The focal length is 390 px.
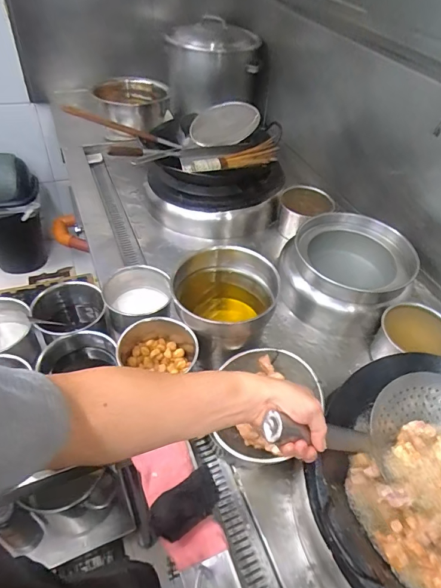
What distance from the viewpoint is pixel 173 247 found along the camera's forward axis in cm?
121.9

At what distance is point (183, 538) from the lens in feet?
2.002

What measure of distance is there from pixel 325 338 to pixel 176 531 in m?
0.606

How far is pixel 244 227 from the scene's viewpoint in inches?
49.99

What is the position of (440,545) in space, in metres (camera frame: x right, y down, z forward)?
(0.309, 0.354, 0.543)

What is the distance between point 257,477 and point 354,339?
443 mm

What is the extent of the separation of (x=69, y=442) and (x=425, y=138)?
133.1 centimetres

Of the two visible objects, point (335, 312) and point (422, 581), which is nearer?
point (422, 581)

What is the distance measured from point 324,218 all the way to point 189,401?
822 mm

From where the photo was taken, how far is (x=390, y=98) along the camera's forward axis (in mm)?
1401

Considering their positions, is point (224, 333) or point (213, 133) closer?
point (224, 333)

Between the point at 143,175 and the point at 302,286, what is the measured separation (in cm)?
73.4

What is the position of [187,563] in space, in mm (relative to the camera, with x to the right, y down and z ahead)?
(-50, 409, 593)

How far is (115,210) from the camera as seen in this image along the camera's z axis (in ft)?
4.155

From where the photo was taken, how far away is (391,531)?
559mm

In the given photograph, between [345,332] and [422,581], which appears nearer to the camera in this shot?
[422,581]

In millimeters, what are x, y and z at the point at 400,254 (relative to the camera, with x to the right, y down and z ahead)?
(471, -103, 1009)

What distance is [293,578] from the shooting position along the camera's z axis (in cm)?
66.9

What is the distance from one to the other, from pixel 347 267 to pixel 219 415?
28.42 inches

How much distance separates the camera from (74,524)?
107.9 cm

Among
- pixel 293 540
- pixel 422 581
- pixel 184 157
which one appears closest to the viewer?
pixel 422 581

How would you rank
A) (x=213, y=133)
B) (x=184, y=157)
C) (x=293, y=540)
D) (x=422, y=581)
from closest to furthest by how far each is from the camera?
(x=422, y=581) < (x=293, y=540) < (x=184, y=157) < (x=213, y=133)

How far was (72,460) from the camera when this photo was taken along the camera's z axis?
0.377 metres
